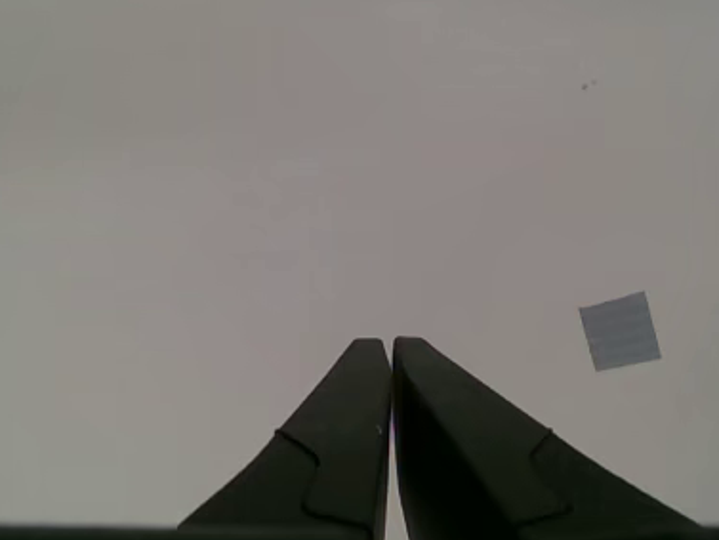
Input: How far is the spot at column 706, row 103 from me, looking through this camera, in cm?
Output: 27.3 centimetres.
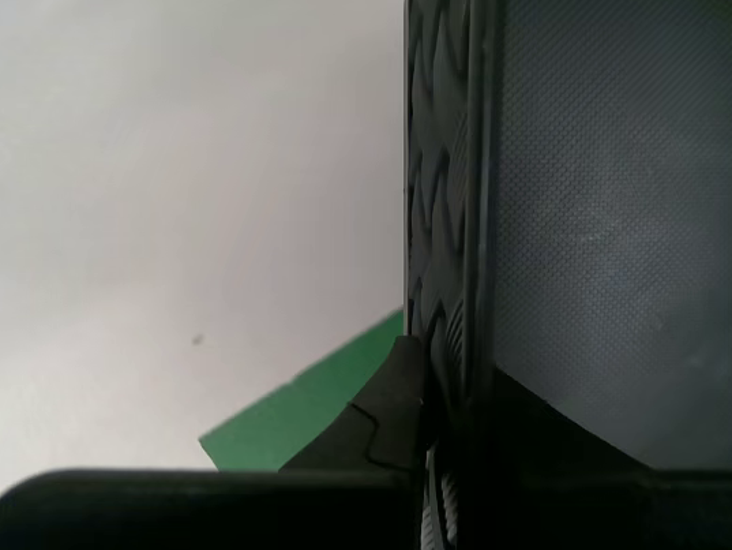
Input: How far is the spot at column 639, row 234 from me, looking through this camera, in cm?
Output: 13.6 centimetres.
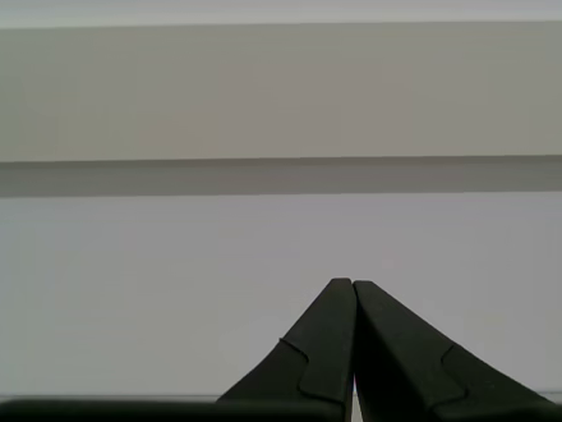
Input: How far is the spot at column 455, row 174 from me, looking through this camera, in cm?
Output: 51.4 centimetres.
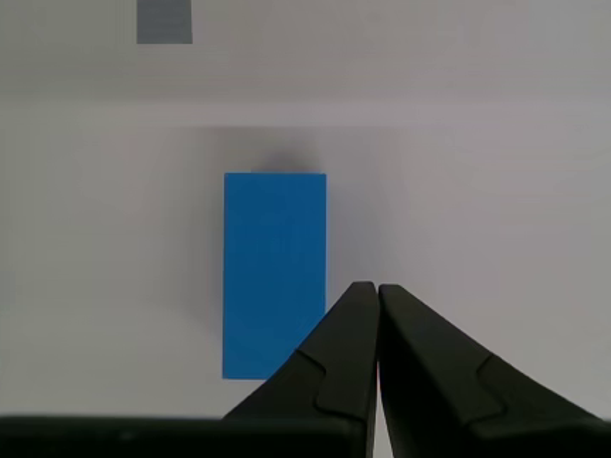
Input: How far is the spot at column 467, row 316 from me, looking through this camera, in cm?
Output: 25.0 centimetres.
